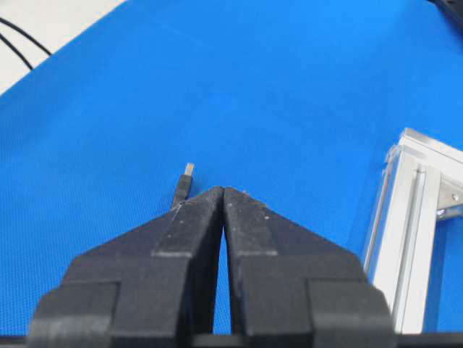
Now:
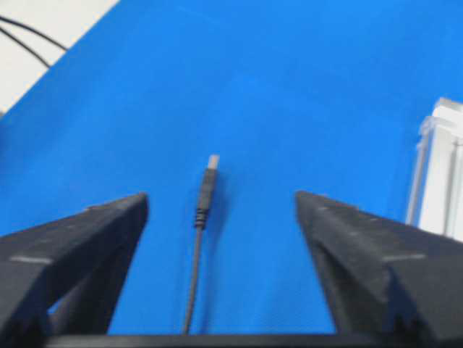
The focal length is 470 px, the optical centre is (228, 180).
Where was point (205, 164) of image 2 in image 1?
[180, 171]
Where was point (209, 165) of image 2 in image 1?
[185, 172]
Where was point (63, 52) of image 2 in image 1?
[48, 55]
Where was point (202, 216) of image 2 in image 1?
hidden
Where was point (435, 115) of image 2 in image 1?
[400, 144]
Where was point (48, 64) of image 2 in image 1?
[31, 65]
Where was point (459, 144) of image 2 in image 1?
[421, 171]
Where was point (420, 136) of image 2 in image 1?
[386, 163]
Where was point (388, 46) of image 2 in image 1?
[359, 80]
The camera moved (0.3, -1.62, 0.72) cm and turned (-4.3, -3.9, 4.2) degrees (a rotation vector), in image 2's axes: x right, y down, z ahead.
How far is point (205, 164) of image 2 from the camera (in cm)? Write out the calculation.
In image 1: (180, 171)
Lens distortion: small
With the camera's turn undone = (180, 171) rotated by (4.3, 3.9, -4.2) degrees = (210, 138)
Shift in y = 138 − 164 = -26 px
Pixels from centre = 138 − 180 = -42 px
Depth = (focal length × move down − pixels from centre × move ahead) / shift = (470 × (-1.62) − (-42) × 0.72) / (-26) = (-761.4 − (-30.24)) / (-26) = -731.16 / (-26) = 28.1 cm
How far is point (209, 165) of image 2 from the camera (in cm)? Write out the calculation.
In image 1: (185, 172)
Lens distortion: small
With the camera's turn undone = (185, 172) rotated by (4.3, 3.9, -4.2) degrees = (215, 139)
Shift in y = 139 − 165 = -26 px
Pixels from centre = 139 − 180 = -41 px
Depth = (focal length × move down − pixels from centre × move ahead) / shift = (470 × (-1.62) − (-41) × 0.72) / (-26) = (-761.4 − (-29.52)) / (-26) = -731.88 / (-26) = 28.1 cm
